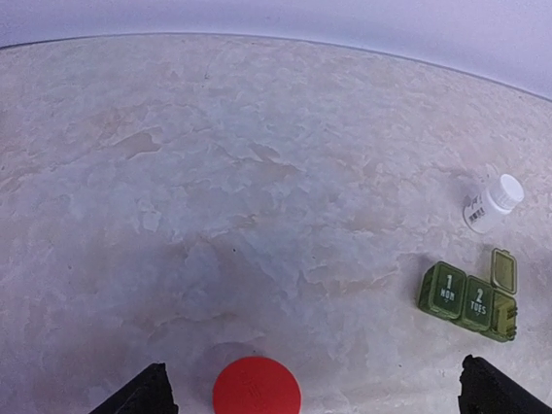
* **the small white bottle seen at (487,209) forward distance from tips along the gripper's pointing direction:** 19.2 cm
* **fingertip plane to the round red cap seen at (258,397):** 4.8 cm
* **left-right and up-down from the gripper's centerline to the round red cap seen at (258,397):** 3.1 cm to the left; 8.2 cm down
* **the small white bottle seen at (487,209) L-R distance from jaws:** 15.8 cm to the right
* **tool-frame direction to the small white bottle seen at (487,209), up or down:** down
